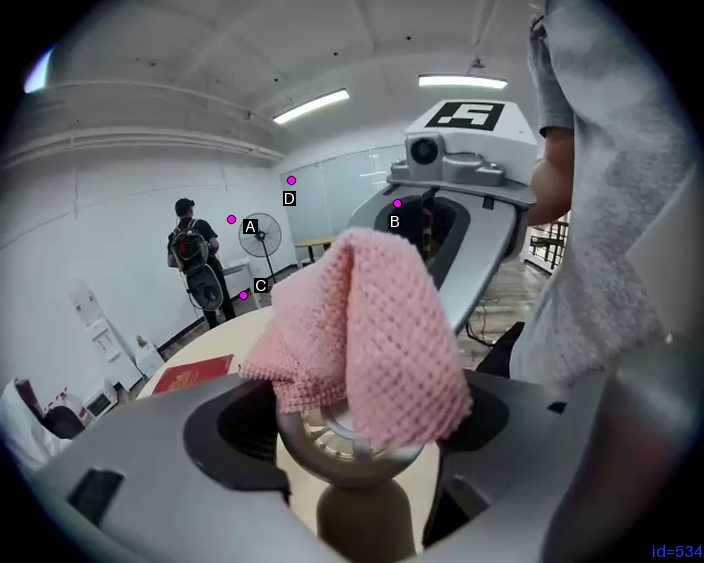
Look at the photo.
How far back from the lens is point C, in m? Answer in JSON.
{"answer_m": 2.93}

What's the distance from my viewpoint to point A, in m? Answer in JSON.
{"answer_m": 2.62}

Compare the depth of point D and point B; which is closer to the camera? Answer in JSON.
{"answer": "point B"}

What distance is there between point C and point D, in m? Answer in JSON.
{"answer_m": 2.83}

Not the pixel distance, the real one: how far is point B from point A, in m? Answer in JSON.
{"answer_m": 3.60}

